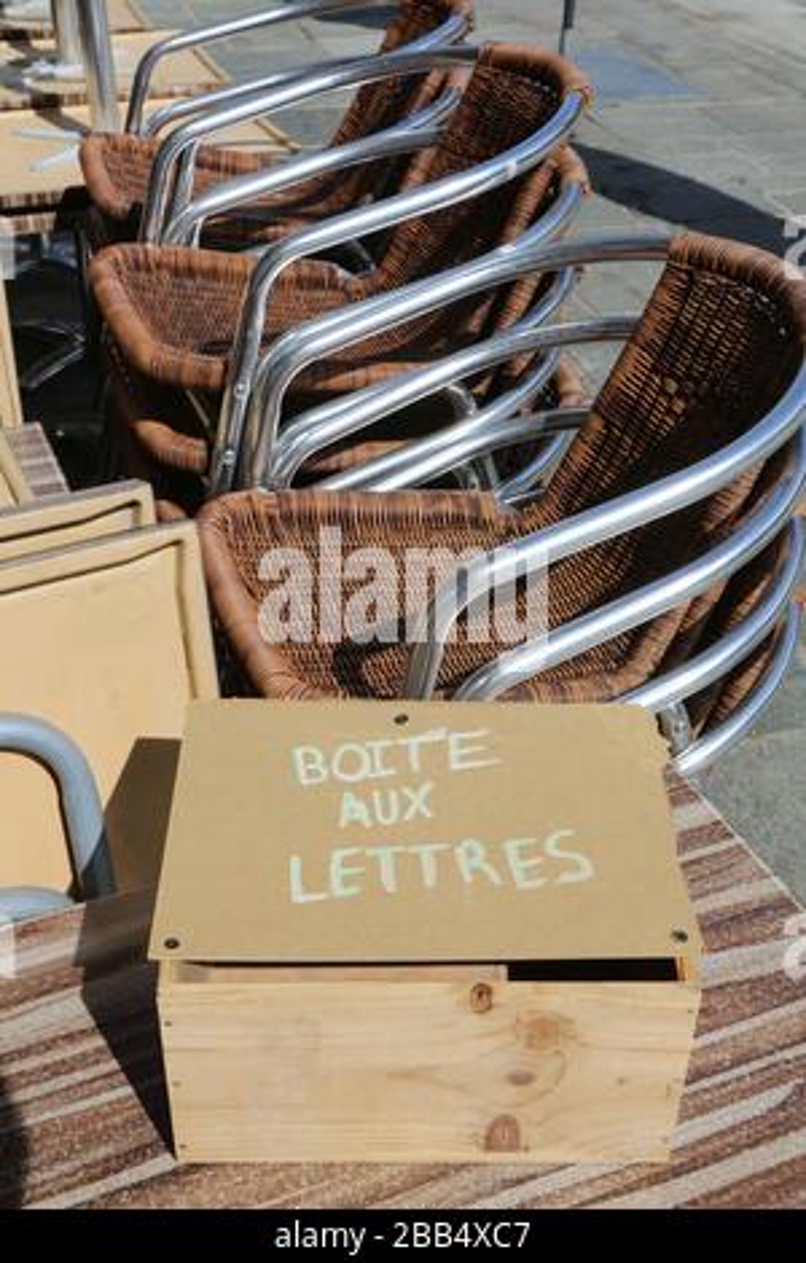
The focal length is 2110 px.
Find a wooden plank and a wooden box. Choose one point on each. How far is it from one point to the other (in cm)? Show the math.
Wooden plank: pixel (428, 1073), depth ~ 119.9 cm
Wooden box: pixel (425, 939), depth ~ 118.3 cm
Gap across the image ~ 7.9 cm
Depth gap = 119.9 - 118.3 = 1.6 cm
Distance = sqrt(gap across the image**2 + depth gap**2) = sqrt(7.9**2 + 1.6**2) = 8.1 cm
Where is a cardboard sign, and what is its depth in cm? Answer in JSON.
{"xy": [420, 837], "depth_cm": 124.0}
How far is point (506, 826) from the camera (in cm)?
124.6
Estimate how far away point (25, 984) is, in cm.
130.3
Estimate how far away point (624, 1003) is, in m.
1.182
